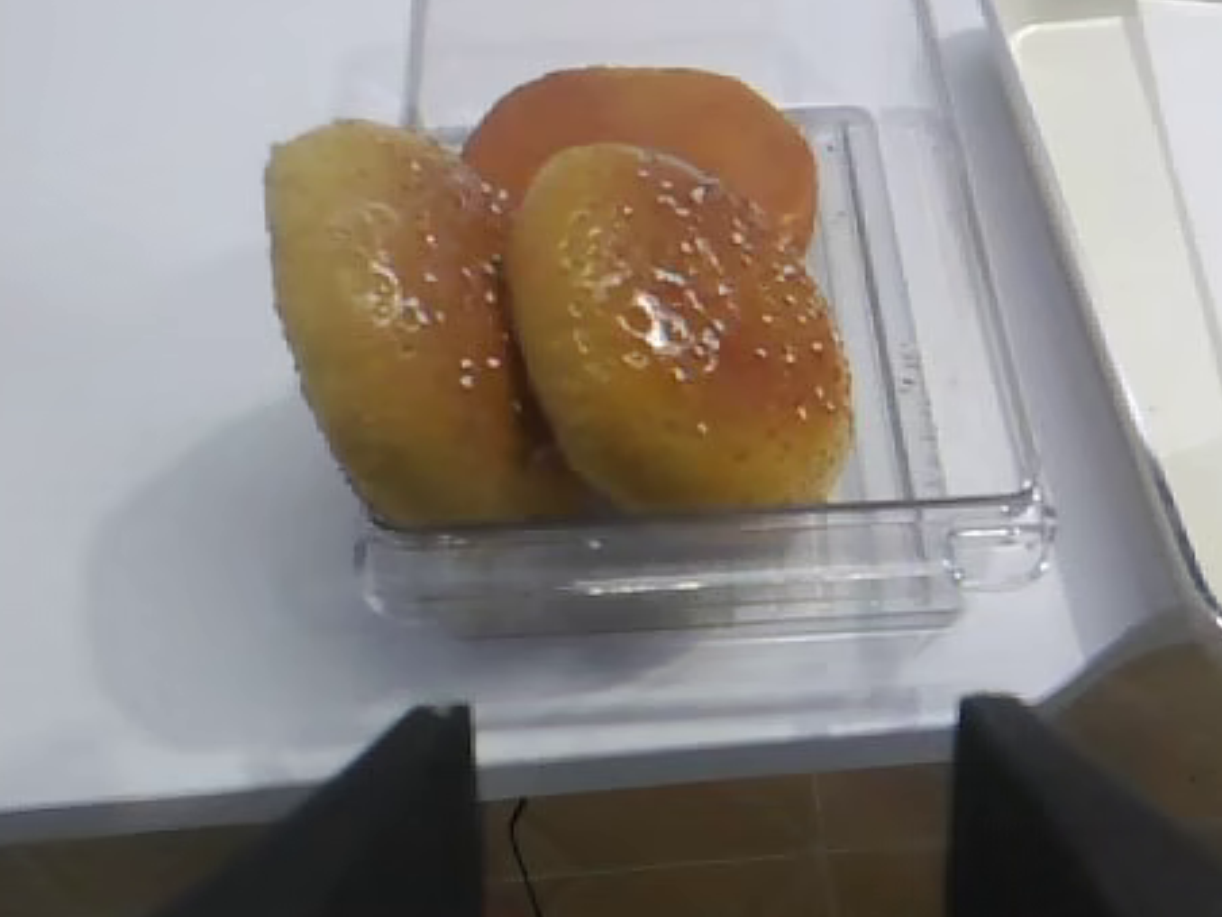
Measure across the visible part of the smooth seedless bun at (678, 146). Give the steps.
Real size ≈ 8.8 cm
Edges: (489, 112), (811, 170)
Size in pixels = √((811 − 489)² + (170 − 112)²) = 327 px
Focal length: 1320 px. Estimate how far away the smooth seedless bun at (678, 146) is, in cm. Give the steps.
Depth = focal length × real size / size in pixels = 1320 × 8.8 / 327 = 35.5 cm
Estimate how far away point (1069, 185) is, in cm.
37.4
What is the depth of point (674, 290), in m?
0.260
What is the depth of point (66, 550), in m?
0.313
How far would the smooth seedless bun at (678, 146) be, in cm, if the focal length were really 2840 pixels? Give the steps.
Depth = focal length × real size / size in pixels = 2840 × 8.8 / 327 = 76.4 cm
